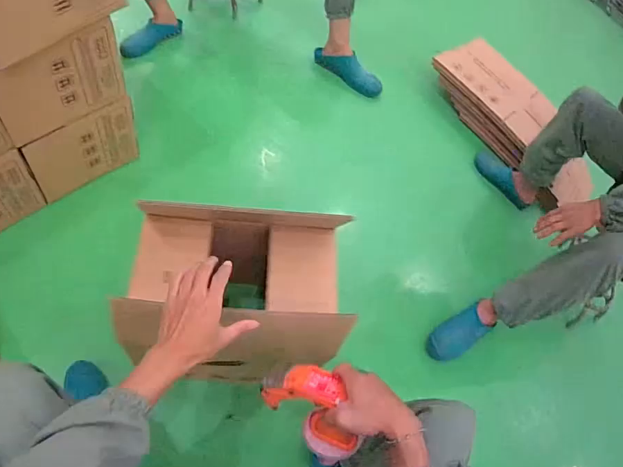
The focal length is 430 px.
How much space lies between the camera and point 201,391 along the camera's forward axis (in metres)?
0.895

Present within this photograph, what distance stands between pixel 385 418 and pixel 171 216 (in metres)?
0.521

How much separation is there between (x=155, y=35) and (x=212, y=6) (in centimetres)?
38.4

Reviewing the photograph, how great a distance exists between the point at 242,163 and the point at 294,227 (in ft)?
1.901

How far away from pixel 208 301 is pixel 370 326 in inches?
26.66

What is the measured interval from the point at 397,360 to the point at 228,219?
23.86 inches

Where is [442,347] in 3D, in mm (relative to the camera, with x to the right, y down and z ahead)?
(368, 299, 1084)

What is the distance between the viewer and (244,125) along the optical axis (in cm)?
141.3

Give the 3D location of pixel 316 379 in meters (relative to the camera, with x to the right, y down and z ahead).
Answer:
(0.016, 0.190, 0.541)

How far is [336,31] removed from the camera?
1511 mm

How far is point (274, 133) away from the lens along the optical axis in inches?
56.03

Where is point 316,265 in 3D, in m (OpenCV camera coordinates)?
(0.011, 0.057, 0.777)

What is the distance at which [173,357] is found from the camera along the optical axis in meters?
0.471

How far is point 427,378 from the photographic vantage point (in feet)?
3.504

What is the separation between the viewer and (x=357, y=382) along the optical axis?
520 millimetres

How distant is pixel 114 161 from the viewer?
1.114m

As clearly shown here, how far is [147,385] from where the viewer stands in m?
0.442
